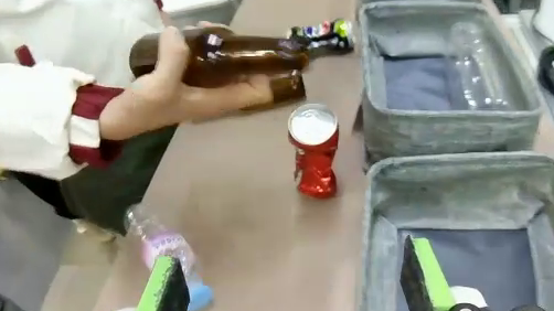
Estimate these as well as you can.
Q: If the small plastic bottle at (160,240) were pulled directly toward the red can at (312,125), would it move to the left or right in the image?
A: right
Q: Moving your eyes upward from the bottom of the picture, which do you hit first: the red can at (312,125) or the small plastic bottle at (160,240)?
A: the small plastic bottle
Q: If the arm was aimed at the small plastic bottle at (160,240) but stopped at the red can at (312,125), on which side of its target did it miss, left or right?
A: right
